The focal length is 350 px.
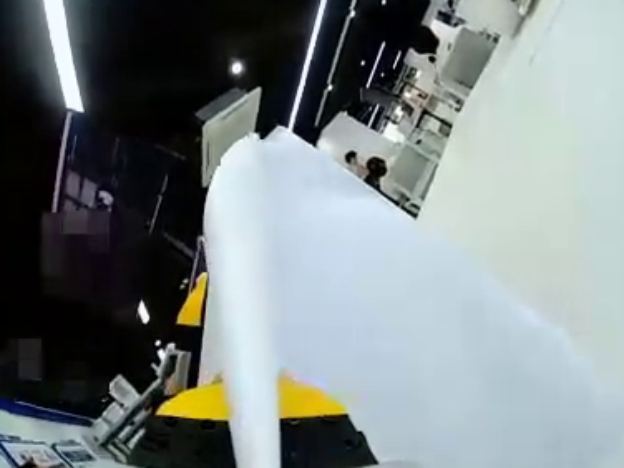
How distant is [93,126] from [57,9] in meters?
1.188

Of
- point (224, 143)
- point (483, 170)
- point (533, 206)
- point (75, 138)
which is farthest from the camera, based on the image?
point (224, 143)

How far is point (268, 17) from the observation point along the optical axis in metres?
3.260

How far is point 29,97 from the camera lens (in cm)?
156.9

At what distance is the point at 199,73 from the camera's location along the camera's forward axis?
2.956 metres

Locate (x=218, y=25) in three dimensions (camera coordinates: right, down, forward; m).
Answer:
(-0.804, -1.956, 2.765)

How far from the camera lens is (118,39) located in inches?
77.60

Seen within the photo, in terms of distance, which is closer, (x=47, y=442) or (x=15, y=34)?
(x=15, y=34)

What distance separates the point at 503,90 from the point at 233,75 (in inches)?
134.23

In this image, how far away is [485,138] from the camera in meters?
0.512

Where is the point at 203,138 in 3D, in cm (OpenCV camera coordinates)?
(-102.2, -91.9, 314.1)

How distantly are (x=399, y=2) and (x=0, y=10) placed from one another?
10.741 ft

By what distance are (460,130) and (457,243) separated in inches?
22.47

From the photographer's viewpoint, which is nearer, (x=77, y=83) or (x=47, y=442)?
(x=77, y=83)

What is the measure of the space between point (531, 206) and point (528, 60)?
1.124 ft

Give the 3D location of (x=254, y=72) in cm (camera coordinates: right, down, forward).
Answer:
(-60.1, -184.7, 364.6)

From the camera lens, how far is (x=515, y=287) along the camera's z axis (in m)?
0.202

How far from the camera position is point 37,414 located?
2.504 meters

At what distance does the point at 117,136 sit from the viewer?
0.710 metres

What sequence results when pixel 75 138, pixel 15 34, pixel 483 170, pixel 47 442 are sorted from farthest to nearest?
1. pixel 47 442
2. pixel 15 34
3. pixel 75 138
4. pixel 483 170

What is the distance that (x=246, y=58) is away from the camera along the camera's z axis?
3.390 metres

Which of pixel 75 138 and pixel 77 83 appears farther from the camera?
pixel 77 83

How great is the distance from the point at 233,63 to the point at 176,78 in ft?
2.492
